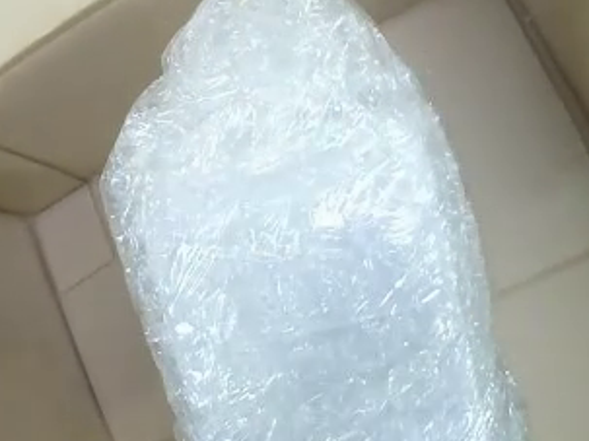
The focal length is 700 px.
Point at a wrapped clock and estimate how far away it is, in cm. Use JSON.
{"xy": [313, 375], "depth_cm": 10.0}
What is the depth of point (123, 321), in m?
0.304
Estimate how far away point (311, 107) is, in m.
0.096
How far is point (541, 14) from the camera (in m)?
0.248
